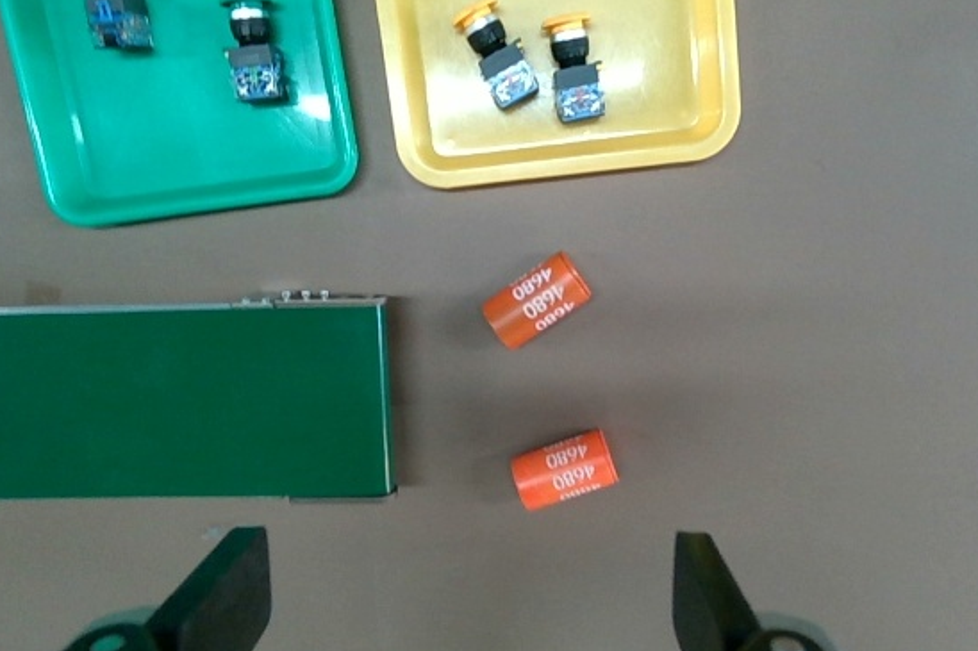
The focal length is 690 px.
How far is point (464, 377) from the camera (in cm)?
58.8
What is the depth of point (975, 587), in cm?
61.2
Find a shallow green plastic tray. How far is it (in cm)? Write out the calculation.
Location: (140, 136)
Opposite edges: (11, 53), (330, 2)
Size in pixels = √((330 − 11)² + (53 − 2)²) = 323 px
Real size ≈ 24.9 cm
Depth = focal length × real size ÷ size in pixels = 690 × 24.9 ÷ 323 = 53.2 cm
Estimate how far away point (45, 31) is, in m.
0.540
